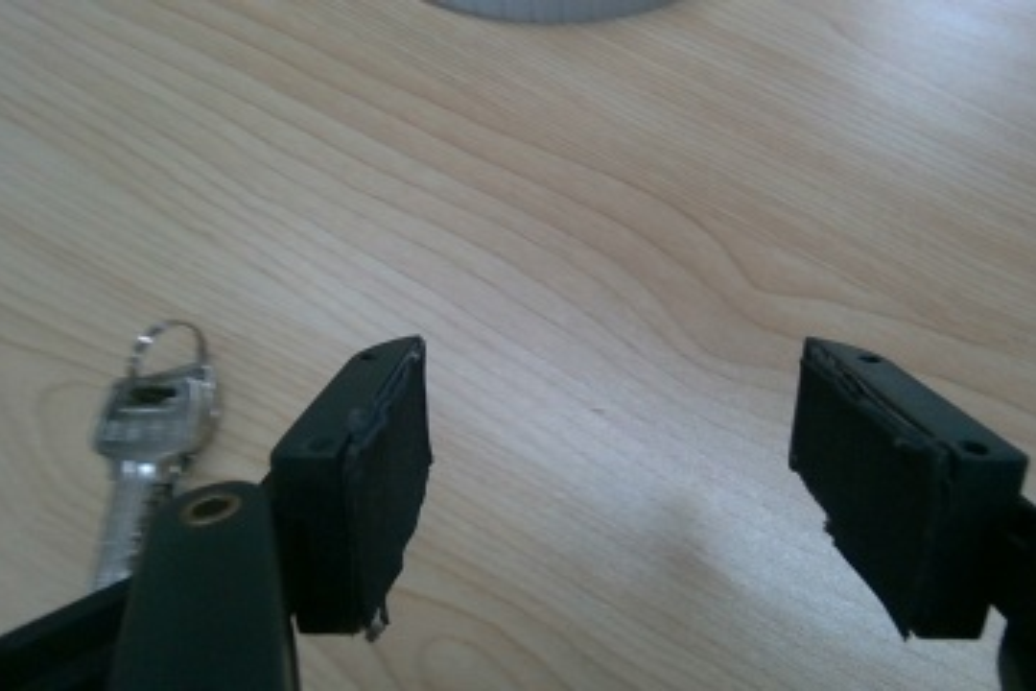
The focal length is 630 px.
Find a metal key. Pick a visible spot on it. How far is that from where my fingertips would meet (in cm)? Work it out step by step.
Where the fingertips would meet: at (606, 381), depth ≈ 11.2 cm
Metal key: at (156, 418), depth ≈ 14.5 cm
Forward = object depth − fingertip depth = 14.5 − 11.2 = 3.3 cm
Right of the fingertips ≈ -10.3 cm
Down from the fingertips ≈ 1.1 cm
Straight-line distance = √(forward² + right² + down²) = √(3.3² + (-10.3)² + 1.1²) = 10.9 cm
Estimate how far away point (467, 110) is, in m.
0.199
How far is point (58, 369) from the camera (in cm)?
16.4
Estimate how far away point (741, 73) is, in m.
0.204
